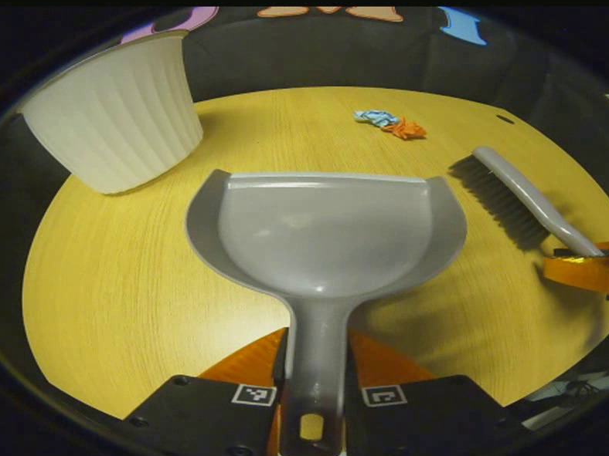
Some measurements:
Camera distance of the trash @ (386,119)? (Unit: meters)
about 0.313 m
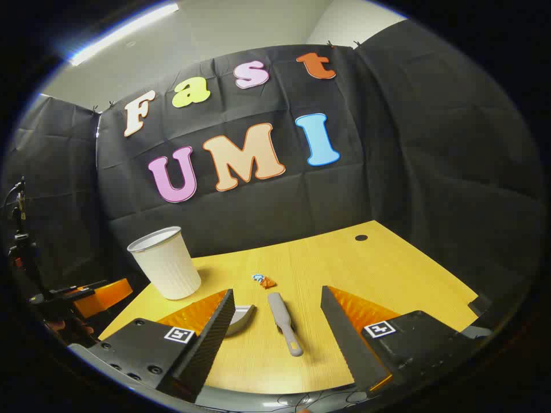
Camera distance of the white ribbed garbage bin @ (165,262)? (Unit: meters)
about 0.535 m
